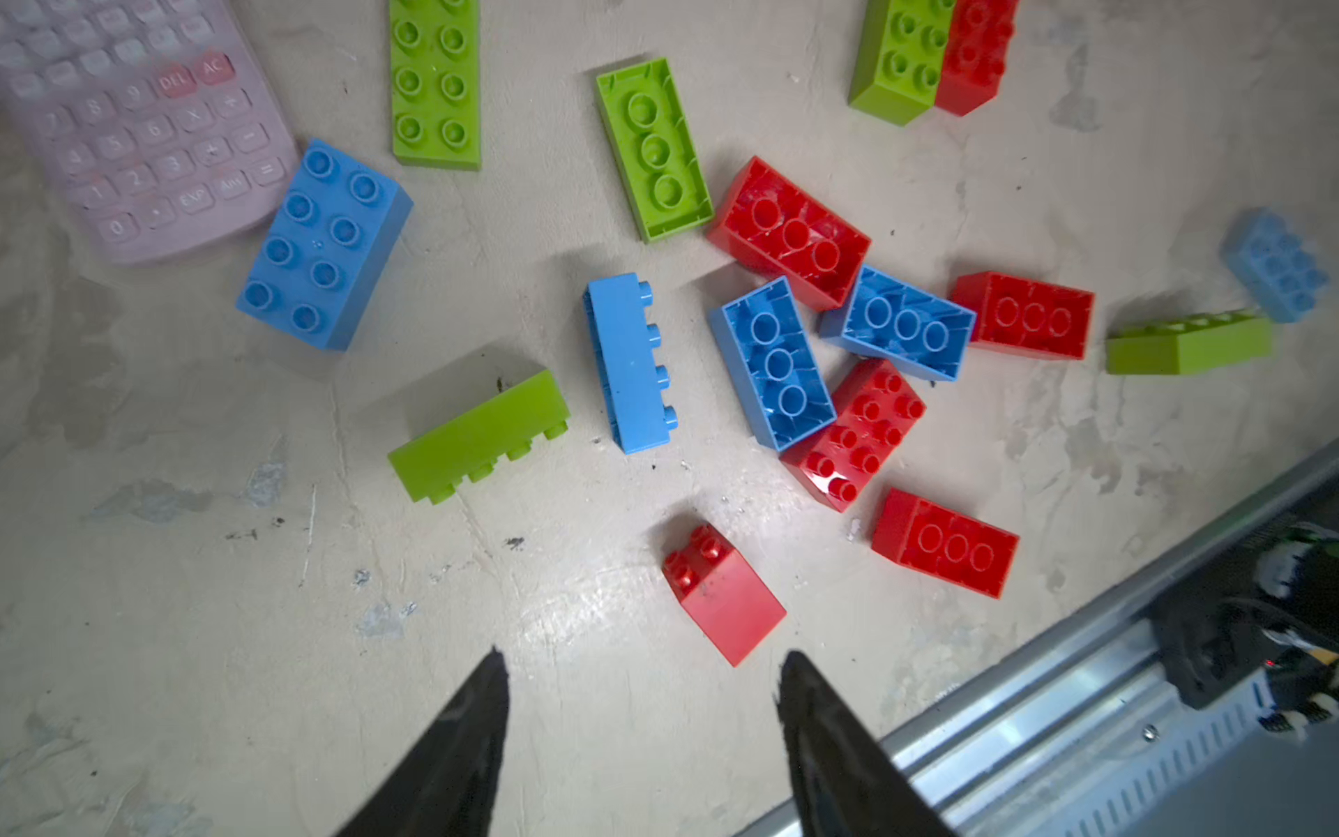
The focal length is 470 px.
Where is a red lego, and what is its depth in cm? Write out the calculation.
Position in the image: (724, 602)
Edges: (691, 618), (751, 567)
Apparent size = √((751 - 691)² + (618 - 567)²) = 79 px
Real size ≈ 3.2 cm
Depth = focal length · real size / apparent size = 470 · 3.2 / 79 = 19.0 cm
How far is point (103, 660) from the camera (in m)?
0.181
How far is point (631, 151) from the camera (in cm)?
20.0
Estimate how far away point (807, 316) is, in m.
0.228
